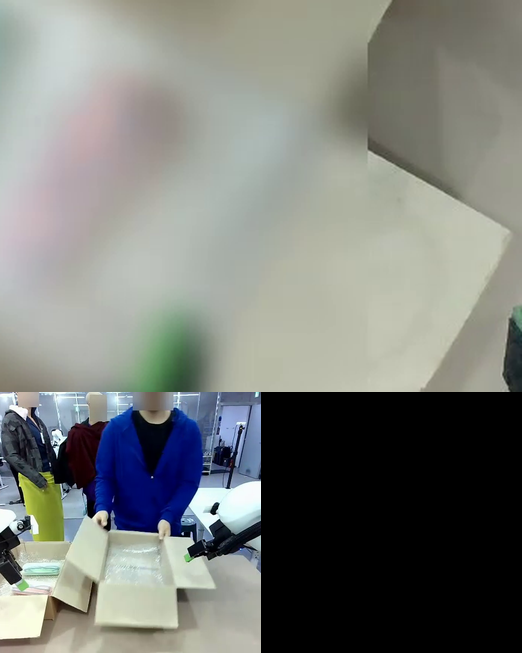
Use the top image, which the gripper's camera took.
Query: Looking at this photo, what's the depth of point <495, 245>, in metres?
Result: Approximately 0.316 metres.
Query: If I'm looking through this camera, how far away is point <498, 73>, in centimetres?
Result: Roughly 30.6 centimetres.
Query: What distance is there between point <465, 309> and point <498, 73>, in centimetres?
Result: approx 14.8 centimetres
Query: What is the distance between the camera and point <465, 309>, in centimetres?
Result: It's 31.9 centimetres away.
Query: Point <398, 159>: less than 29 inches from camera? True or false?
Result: True.
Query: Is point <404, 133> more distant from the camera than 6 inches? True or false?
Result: True.
